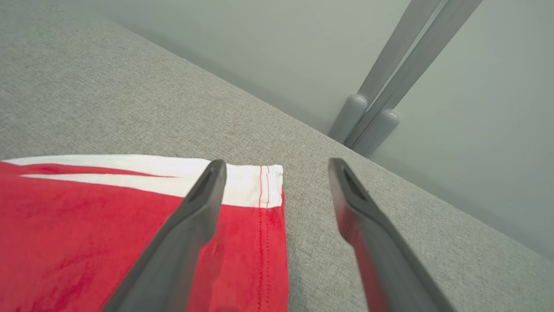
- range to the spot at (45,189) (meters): 0.159
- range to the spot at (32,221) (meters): 0.148
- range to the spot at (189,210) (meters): 0.078
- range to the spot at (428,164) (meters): 0.537
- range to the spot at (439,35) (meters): 0.368
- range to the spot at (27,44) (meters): 0.238
